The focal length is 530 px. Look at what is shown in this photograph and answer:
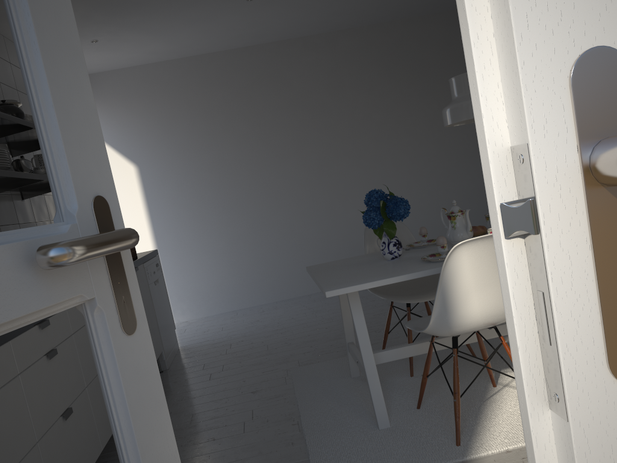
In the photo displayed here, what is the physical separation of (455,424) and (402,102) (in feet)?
13.4

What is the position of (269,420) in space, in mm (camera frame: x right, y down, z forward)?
(-193, 835, 2654)

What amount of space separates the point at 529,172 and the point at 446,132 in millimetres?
5532

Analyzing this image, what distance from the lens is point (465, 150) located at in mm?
5618

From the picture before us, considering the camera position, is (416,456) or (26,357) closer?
(26,357)

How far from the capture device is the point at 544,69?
1.07 ft

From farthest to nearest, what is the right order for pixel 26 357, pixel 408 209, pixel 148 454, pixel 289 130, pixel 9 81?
pixel 289 130 > pixel 9 81 > pixel 408 209 > pixel 26 357 > pixel 148 454

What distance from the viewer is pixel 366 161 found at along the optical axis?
18.1 feet

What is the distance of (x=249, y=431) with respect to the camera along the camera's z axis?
2573mm

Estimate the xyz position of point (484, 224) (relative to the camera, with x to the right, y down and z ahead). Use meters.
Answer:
(1.89, -0.30, 5.72)

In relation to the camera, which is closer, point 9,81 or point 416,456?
point 416,456

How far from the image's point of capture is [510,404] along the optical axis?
2.31m

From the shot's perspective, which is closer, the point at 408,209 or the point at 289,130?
the point at 408,209

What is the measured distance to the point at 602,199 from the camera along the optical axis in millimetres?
336

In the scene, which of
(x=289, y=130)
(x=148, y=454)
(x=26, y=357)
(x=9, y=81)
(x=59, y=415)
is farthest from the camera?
(x=289, y=130)

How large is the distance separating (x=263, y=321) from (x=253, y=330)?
273 mm

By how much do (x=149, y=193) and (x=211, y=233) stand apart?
726 millimetres

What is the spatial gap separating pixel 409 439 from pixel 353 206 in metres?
3.60

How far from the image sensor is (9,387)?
5.45 ft

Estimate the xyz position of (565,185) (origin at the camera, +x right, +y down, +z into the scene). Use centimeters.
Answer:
(16, -4, 34)

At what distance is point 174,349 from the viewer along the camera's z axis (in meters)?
4.24

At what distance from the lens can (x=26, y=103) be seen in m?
3.99

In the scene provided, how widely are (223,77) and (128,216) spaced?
1682 mm
